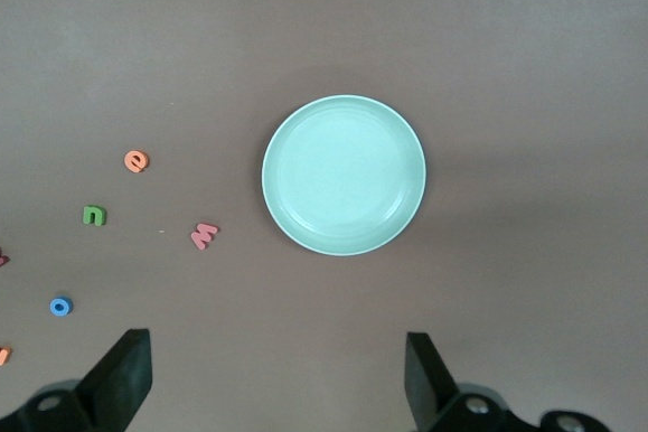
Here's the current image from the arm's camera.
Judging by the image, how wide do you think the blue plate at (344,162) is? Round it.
20 cm
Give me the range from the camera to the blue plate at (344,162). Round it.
54 cm
